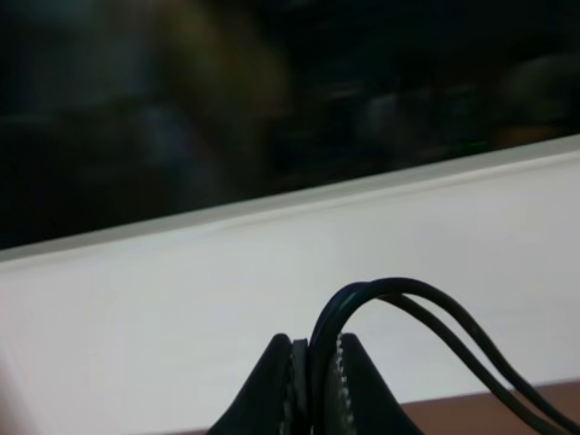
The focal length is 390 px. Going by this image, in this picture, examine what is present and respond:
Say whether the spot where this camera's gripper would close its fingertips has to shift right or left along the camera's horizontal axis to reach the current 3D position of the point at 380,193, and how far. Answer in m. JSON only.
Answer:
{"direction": "right", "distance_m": 0.122}

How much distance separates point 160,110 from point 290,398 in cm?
69.8

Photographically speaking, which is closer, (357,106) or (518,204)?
(518,204)

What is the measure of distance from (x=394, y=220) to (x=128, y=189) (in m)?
0.48

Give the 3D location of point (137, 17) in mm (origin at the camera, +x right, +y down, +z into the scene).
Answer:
(-250, -329, 659)

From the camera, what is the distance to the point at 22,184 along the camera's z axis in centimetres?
75.3

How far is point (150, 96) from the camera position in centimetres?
69.3

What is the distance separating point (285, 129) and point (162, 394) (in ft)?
1.66

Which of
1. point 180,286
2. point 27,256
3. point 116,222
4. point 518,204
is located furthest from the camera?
point 116,222

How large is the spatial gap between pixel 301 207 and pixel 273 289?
138mm

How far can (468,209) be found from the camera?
0.54m

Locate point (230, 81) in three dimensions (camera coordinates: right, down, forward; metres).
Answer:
(-0.100, -0.231, 0.674)

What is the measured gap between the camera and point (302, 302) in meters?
0.61

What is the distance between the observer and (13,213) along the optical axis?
766 mm

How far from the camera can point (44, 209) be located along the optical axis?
0.76 meters

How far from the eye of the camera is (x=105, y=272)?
64.1 centimetres

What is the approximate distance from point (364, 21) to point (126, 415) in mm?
793

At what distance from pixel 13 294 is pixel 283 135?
522mm

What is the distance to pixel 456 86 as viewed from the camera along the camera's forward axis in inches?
24.69

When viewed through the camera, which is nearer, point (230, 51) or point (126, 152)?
point (230, 51)

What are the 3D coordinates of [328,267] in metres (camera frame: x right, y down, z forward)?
(0.058, 0.075, 0.586)

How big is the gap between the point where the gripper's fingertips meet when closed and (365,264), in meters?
0.49

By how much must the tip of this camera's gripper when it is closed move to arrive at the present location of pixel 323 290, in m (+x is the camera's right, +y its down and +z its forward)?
(0.046, 0.078, 0.502)

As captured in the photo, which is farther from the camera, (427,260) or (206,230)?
(206,230)

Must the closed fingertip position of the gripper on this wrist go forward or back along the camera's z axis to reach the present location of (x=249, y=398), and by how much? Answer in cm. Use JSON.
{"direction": "back", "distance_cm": 3.0}

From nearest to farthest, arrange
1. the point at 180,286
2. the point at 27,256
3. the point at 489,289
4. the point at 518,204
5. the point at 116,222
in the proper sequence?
the point at 518,204 < the point at 489,289 < the point at 180,286 < the point at 27,256 < the point at 116,222

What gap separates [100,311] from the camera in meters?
0.66
